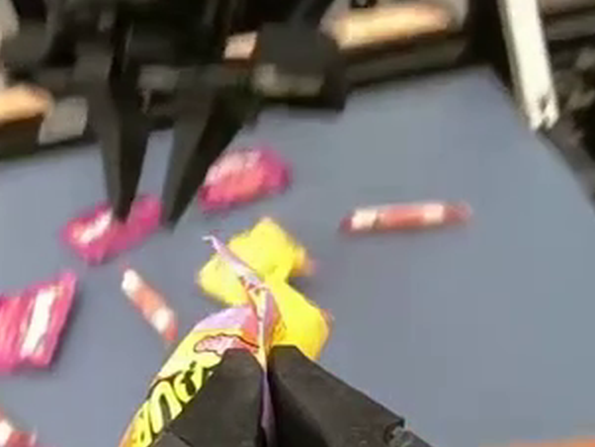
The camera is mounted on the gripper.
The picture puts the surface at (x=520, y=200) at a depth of 49.2 cm.
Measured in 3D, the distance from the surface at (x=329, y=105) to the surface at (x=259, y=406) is 27.5 cm.
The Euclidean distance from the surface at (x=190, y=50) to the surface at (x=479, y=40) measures 38.5 cm.
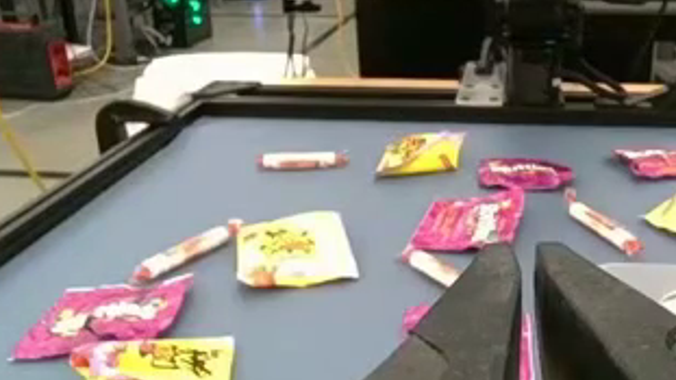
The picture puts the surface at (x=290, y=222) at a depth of 52.4 cm.
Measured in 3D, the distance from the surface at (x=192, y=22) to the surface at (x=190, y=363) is 483.8 cm.
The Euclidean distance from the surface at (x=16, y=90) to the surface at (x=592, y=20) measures 380.4 cm.
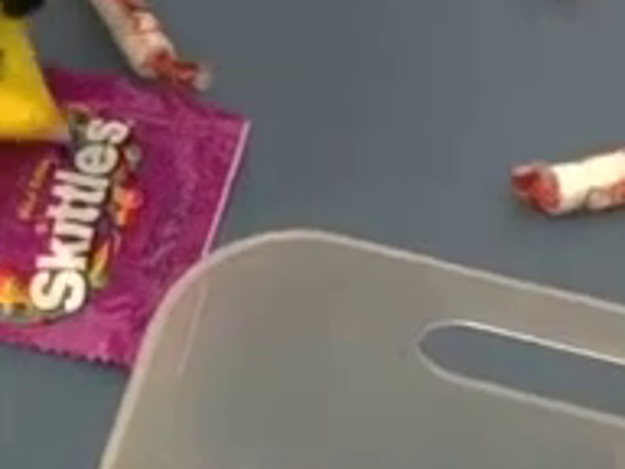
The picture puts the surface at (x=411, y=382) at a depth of 19.2 cm.
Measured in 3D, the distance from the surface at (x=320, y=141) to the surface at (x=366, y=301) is 11.2 cm.
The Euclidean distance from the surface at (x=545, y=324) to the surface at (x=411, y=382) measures 3.1 cm.
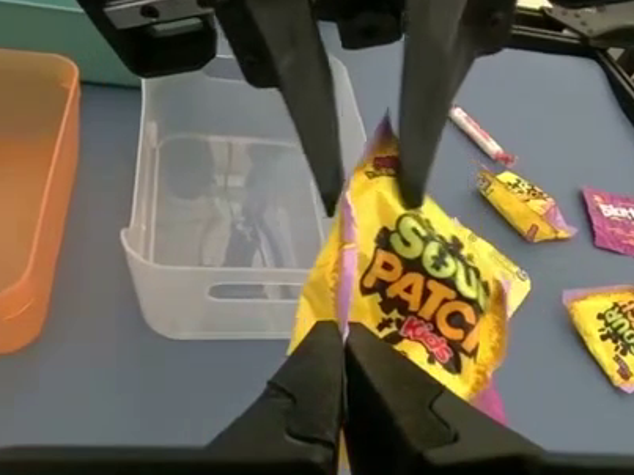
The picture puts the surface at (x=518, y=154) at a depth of 48.6 cm.
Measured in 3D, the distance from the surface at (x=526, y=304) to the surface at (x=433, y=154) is 28.2 cm.
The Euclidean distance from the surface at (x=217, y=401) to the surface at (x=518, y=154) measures 36.1 cm.
